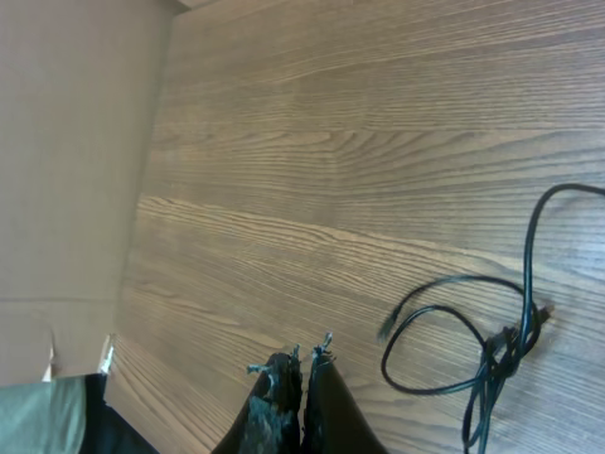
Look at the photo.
lens-to-pixel (x=161, y=302) distance - 741 millimetres
pixel (x=340, y=47) distance from pixel (x=547, y=377) - 446 millimetres
pixel (x=512, y=129) vs pixel (x=8, y=179) closest - Pixel (x=512, y=129)
pixel (x=232, y=207) camera range - 645 millimetres
less depth (pixel (x=340, y=47) vs pixel (x=547, y=377)) - Pixel (x=547, y=377)
pixel (x=71, y=218) range from camera - 767 millimetres
